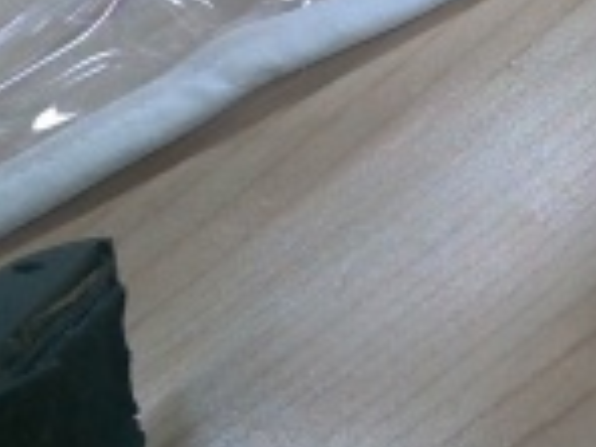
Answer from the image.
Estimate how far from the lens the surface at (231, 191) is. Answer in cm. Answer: about 13.7 centimetres
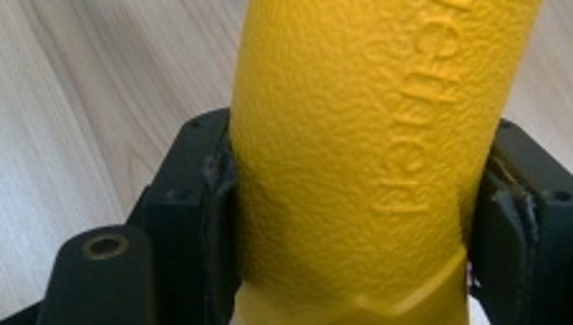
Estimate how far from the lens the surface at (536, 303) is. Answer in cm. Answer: about 7.4 centimetres
